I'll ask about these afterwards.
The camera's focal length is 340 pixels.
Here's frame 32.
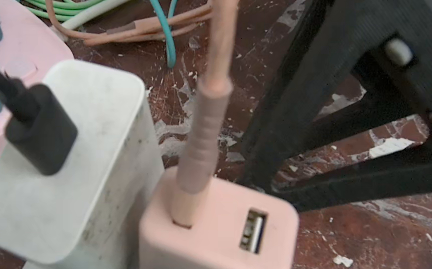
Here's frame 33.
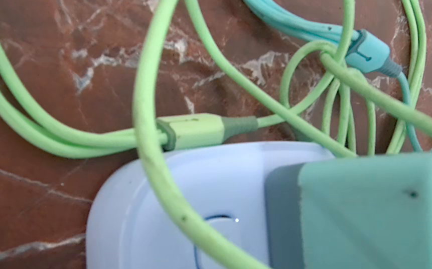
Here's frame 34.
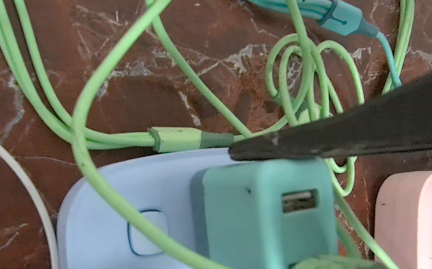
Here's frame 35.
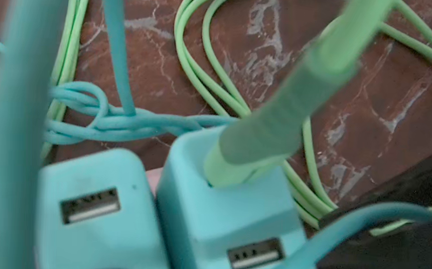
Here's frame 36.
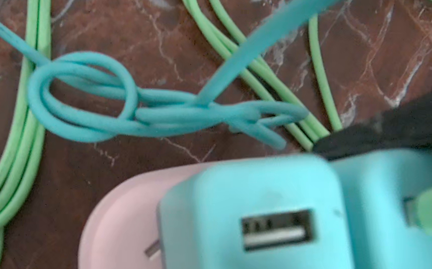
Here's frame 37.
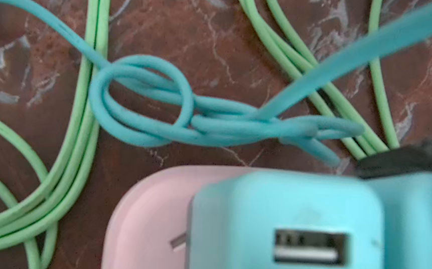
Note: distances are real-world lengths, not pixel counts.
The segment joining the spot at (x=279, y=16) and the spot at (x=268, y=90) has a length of 28 mm.
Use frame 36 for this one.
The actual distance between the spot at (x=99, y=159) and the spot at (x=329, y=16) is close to 125 mm.
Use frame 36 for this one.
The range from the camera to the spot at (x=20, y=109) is 108 mm.
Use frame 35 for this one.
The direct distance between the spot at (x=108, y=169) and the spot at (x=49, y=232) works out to 18 mm.
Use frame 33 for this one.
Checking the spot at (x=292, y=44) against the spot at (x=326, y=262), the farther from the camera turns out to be the spot at (x=292, y=44).
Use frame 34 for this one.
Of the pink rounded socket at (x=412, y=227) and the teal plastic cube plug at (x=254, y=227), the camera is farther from the pink rounded socket.
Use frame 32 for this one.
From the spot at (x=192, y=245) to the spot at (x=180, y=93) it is 146 mm.
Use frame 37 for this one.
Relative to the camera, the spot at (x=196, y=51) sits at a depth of 140 mm.
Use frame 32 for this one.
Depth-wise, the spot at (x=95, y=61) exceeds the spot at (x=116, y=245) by 128 mm.
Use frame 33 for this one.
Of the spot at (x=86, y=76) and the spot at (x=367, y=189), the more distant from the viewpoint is the spot at (x=86, y=76).
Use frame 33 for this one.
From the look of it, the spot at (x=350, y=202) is 81 mm from the camera.
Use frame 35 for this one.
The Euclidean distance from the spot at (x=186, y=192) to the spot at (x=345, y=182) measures 116 mm.
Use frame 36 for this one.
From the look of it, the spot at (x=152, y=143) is 129 mm from the camera.
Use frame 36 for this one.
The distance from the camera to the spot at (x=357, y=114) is 171 mm.
